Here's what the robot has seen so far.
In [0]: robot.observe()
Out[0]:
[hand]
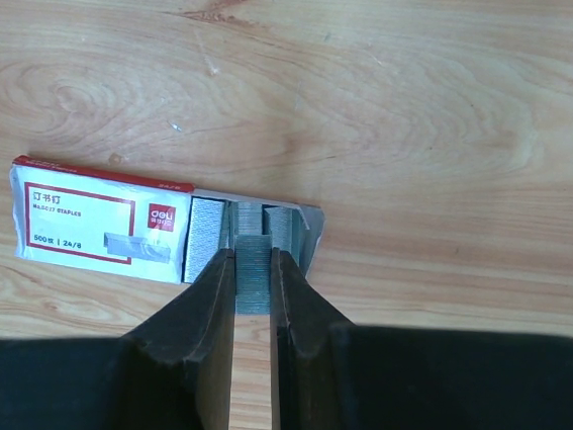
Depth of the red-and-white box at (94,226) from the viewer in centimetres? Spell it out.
Sixteen centimetres.
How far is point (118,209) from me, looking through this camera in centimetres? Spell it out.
Sixteen centimetres.
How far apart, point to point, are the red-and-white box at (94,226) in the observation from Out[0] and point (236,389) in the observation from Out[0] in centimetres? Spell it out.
Ten centimetres.
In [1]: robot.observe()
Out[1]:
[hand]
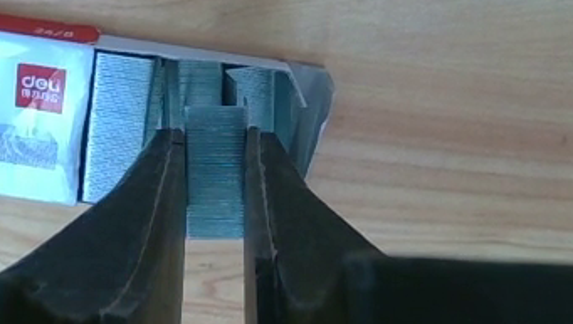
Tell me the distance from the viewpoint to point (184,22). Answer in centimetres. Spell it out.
Fifteen centimetres.
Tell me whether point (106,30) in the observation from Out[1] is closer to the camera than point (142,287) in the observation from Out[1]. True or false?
False.
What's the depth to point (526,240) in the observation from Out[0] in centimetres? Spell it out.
Eighteen centimetres.
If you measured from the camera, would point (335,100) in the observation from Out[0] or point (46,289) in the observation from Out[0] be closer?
Point (335,100) in the observation from Out[0].
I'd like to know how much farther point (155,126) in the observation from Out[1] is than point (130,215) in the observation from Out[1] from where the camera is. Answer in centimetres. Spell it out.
Five centimetres.
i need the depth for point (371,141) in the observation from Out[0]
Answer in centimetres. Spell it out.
Sixteen centimetres.
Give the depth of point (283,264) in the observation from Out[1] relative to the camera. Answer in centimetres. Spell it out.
Eight centimetres.
